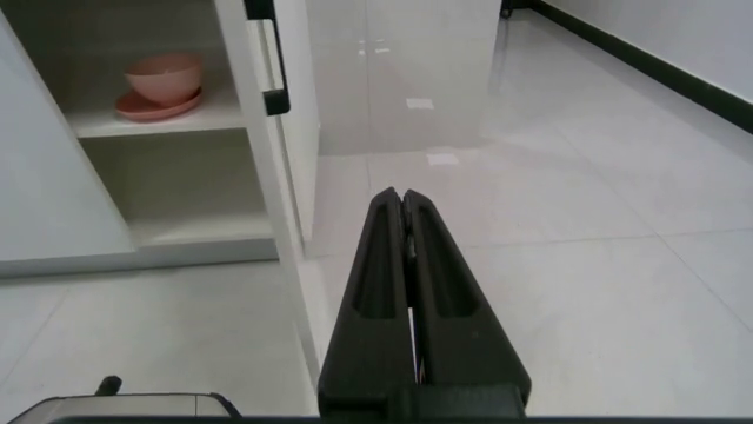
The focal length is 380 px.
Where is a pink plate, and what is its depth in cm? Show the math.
Position in the image: (142, 111)
Endpoints: (115, 107), (197, 104)
Apparent size = sqrt((197 - 115)^2 + (107 - 104)^2) = 82 px
True size ≈ 15.3 cm
Depth = focal length * true size / apparent size = 380 * 15.3 / 82 = 70.9 cm
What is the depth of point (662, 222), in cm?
102.6
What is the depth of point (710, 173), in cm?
116.4
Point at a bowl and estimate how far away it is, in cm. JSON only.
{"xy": [162, 77], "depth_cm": 68.3}
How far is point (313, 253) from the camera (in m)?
0.963
